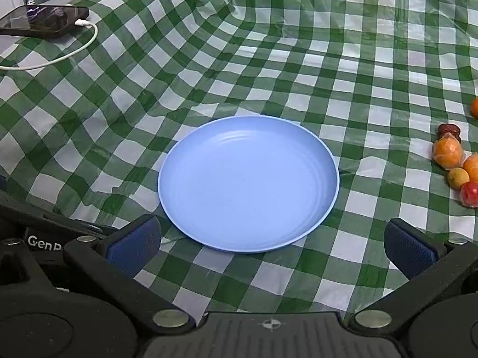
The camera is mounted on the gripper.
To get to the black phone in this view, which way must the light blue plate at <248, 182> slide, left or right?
Left.
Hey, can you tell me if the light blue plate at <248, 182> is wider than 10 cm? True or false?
True.
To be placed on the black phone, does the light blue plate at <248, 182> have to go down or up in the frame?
Up.
